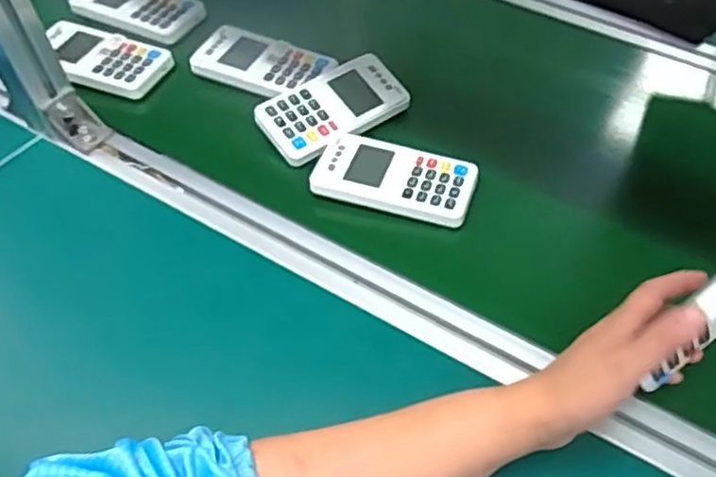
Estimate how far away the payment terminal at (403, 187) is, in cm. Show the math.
Edges: (316, 161), (472, 201)
Real size: about 14.1 cm
Size in pixels = sqrt((472 - 316)^2 + (201 - 161)^2) = 161 px
Focal length: about 680 px
Distance = focal length * real size / size in pixels = 680 * 14.1 / 161 = 59.6 cm
